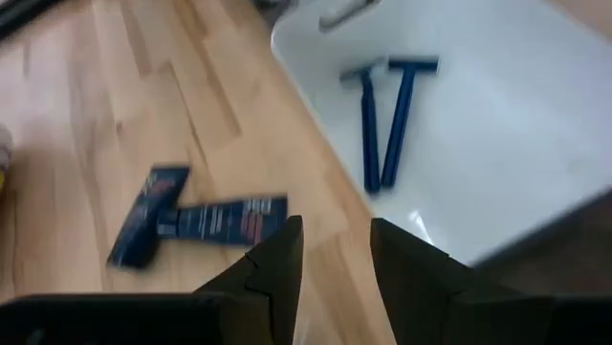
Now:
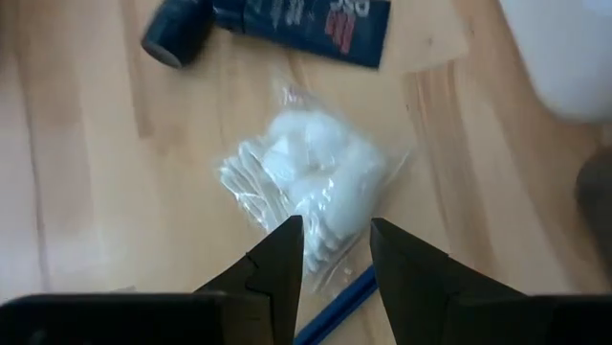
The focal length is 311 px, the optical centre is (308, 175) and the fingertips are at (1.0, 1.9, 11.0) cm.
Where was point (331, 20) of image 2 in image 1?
[244, 222]
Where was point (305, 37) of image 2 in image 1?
[227, 239]
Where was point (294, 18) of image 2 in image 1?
[217, 226]
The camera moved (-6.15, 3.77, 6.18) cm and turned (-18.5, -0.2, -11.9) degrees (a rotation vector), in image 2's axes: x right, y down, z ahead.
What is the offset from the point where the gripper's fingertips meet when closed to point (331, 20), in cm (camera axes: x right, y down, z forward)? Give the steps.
In image 1: (244, 222)
Lens distortion: small
Without the rotation = (244, 222) rotated by (18.5, 0.2, 11.9) degrees = (247, 107)
Disparity in y = 107 - 20 = 87 px
Pixels from centre = 107 - 175 = -68 px
Depth = (focal length × move down - pixels from centre × move ahead) / disparity = (311 × 3.77 - (-68) × 6.18) / 87 = (1172.47 - (-420.24)) / 87 = 1592.71 / 87 = 18.3 cm
Right of the camera = (x - centre x) × depth / focal length = (331 - 308) × 18.3 / 311 = 1.4 cm
Down from the camera = (y - centre y) × depth / focal length = (20 - 175) × 18.3 / 311 = -9.1 cm
Offset = (right, down, depth) - fingertips = (1.4, -9.1, 18.3) - (1.0, 1.9, 11.0) = (0.4, -11.0, 7.3) cm
Is that point where the fingertips would close? no
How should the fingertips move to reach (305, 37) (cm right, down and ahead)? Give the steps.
In image 1: (227, 239)
Lens distortion: small
Without the rotation = (227, 239) rotated by (18.5, 0.2, 11.9) degrees = (228, 120)
Disparity in y = 120 - 37 = 83 px
Pixels from centre = 120 - 175 = -55 px
Depth = (focal length × move down - pixels from centre × move ahead) / disparity = (311 × 3.77 - (-55) × 6.18) / 83 = (1172.47 - (-339.9)) / 83 = 1512.37 / 83 = 18.2 cm
Right of the camera = (x - centre x) × depth / focal length = (305 - 308) × 18.2 / 311 = -0.2 cm
Down from the camera = (y - centre y) × depth / focal length = (37 - 175) × 18.2 / 311 = -8.1 cm
Offset = (right, down, depth) - fingertips = (-0.2, -8.1, 18.2) - (1.0, 1.9, 11.0) = (-1.2, -10.0, 7.2) cm
Is that point where the fingertips would close? no
